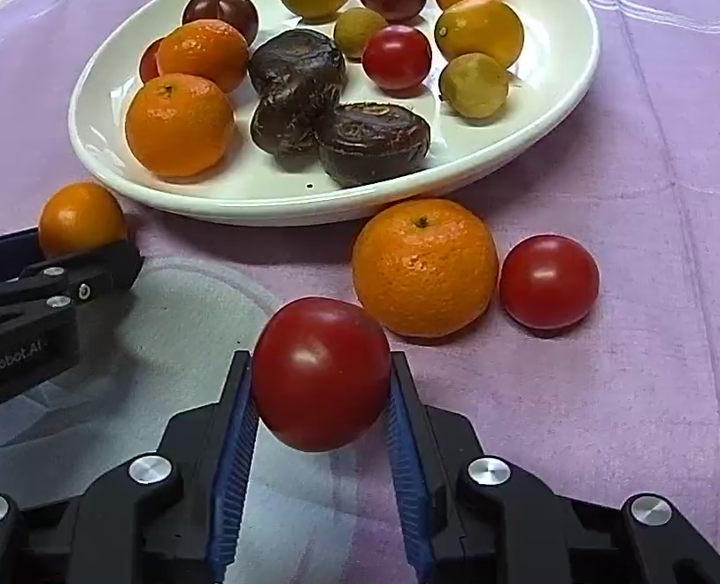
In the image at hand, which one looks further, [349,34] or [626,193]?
[349,34]

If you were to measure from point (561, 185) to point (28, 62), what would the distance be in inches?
15.52

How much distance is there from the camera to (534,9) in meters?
0.243

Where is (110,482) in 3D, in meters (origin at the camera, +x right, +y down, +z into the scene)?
(-0.038, 0.030, 0.075)

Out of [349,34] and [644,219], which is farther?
[349,34]

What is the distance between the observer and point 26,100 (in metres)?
0.308

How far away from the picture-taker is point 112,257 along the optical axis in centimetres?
18.5

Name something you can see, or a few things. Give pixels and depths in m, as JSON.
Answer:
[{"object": "larger dimpled tangerine", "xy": [425, 267], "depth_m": 0.148}, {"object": "glossy red cherry tomato", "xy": [321, 373], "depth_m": 0.108}]

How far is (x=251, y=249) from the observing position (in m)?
0.201

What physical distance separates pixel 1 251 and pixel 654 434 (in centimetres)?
23.5

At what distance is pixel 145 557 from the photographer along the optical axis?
66mm

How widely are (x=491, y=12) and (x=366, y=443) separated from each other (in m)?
0.178

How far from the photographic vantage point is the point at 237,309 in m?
0.186

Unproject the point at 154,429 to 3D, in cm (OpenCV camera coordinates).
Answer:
(-6.5, 4.6, 16.4)

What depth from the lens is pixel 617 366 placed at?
152 mm

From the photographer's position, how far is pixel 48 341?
12.5 centimetres

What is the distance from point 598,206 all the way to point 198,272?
151 mm

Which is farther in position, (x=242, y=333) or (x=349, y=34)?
(x=349, y=34)
